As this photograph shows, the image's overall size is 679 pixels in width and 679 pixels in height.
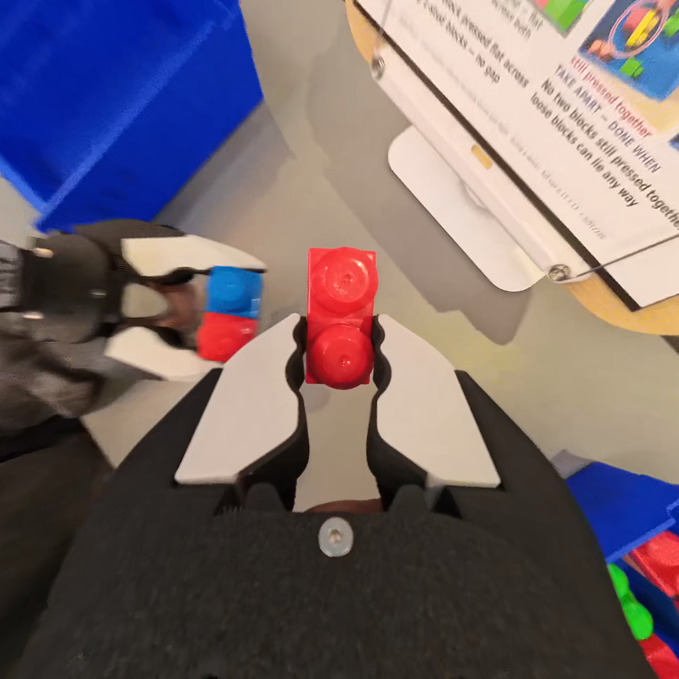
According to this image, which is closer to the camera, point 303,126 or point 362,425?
point 362,425

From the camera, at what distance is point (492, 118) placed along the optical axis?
0.598 feet

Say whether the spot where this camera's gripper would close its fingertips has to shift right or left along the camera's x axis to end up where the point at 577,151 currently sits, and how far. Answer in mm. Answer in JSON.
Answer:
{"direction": "right", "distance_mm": 136}

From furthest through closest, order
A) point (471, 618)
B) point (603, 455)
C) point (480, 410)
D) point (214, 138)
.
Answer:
point (214, 138)
point (603, 455)
point (480, 410)
point (471, 618)

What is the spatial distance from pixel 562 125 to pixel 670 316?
0.131m

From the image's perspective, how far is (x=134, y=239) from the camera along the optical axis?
19.4 cm

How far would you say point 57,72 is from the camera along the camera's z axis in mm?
341

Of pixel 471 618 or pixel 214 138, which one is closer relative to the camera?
pixel 471 618

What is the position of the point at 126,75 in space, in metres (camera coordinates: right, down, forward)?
(-0.276, -0.341, 0.368)

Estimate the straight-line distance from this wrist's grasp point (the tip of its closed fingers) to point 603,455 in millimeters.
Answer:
342

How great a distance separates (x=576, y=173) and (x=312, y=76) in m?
0.336

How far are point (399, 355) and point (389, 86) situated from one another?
21.1 cm

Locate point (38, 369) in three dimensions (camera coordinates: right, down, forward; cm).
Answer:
(-28.0, 2.8, 26.5)

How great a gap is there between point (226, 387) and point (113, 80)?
521mm

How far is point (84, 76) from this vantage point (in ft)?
1.180

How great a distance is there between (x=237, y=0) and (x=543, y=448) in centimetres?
52.1

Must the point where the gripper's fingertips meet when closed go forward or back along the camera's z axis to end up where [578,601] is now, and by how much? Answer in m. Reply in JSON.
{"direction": "back", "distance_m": 0.098}

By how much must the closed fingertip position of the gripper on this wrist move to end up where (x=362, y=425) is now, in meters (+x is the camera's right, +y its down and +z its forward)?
(0.026, 0.107, 0.180)

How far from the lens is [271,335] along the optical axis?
110mm

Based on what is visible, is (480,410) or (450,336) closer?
(480,410)

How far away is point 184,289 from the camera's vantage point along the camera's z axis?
9.87 inches

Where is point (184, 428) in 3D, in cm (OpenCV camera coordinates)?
(-4.0, 2.3, 7.3)

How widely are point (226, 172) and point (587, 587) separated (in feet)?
1.421

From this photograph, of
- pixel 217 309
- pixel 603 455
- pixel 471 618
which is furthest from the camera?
pixel 603 455

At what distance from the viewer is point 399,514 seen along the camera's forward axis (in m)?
0.053

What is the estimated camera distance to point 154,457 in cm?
6.6

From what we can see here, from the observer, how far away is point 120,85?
368mm
